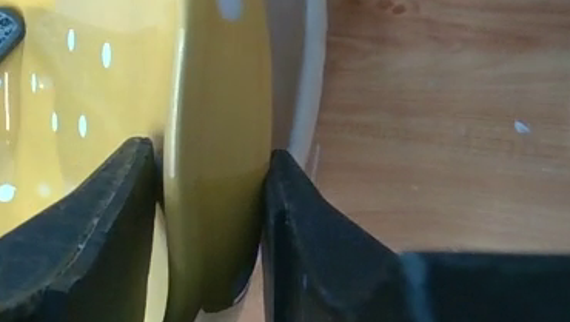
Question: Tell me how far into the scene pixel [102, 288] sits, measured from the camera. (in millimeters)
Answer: That's 89 mm.

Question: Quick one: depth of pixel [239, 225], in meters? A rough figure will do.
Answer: Approximately 0.12 m.

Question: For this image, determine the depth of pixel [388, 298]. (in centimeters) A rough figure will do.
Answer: Pixel [388, 298] sits about 4 cm away.

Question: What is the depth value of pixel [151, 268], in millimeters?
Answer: About 129 mm.

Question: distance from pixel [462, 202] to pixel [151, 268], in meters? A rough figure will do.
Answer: ~0.10 m

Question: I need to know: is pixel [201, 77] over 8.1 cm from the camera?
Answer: yes

